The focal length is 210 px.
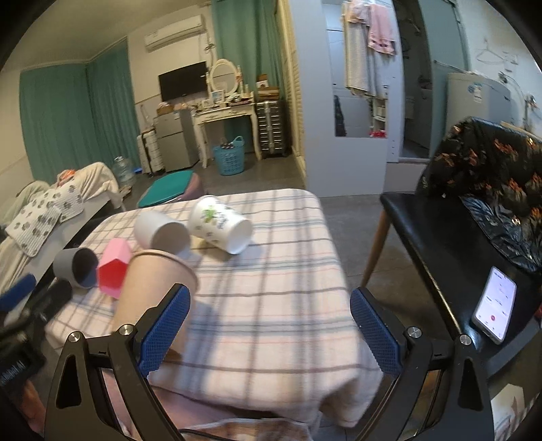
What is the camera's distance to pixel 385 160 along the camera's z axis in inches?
51.74

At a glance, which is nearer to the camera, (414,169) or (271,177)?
(414,169)

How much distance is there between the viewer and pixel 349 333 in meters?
0.173

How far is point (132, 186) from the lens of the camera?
8.039 ft

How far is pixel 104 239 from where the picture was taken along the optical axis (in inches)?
15.06

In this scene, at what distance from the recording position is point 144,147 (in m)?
2.409

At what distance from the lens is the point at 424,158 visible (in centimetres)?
135.2

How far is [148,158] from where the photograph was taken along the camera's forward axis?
250.1 centimetres

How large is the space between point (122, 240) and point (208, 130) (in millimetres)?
2594

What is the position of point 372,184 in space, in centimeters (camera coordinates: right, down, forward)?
(75.5, -27.3, 142.4)

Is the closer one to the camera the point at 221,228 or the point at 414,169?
the point at 221,228

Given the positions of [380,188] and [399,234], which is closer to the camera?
[399,234]

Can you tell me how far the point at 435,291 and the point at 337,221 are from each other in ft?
3.214

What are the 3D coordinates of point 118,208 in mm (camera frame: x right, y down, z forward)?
(-1379, -126, 1532)

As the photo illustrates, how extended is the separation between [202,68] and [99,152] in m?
2.266

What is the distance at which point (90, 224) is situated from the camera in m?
1.472

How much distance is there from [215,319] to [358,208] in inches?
51.36
